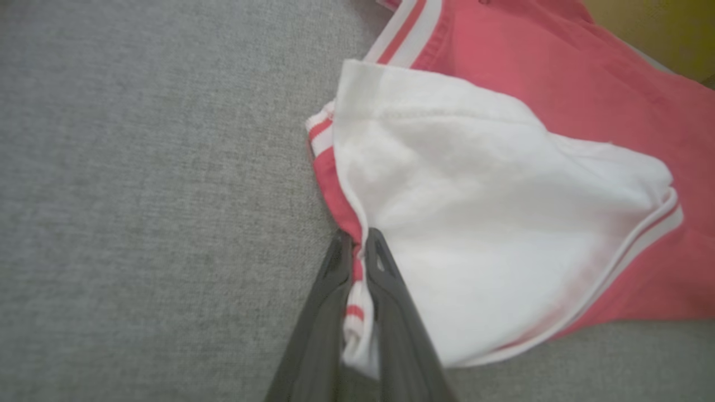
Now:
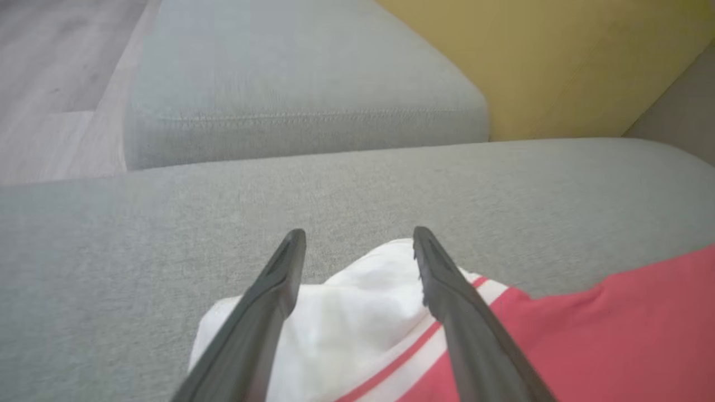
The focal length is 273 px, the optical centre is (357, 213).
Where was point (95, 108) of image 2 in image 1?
out of view
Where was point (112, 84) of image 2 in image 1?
out of view
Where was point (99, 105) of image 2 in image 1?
out of view
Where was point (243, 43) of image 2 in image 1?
out of view
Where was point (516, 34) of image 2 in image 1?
out of view
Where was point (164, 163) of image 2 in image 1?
out of view
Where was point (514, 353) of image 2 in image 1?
on the gripper
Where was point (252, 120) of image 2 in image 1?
out of view
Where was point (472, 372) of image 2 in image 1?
on the gripper
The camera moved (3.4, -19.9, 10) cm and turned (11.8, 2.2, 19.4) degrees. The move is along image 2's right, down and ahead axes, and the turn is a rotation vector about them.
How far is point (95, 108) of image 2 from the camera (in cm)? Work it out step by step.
Same point in image 1: out of view, so can't triangulate
Depth ≈ 81.3 cm
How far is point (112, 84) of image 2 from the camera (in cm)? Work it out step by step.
Same point in image 1: out of view, so can't triangulate
Depth ≈ 91.1 cm
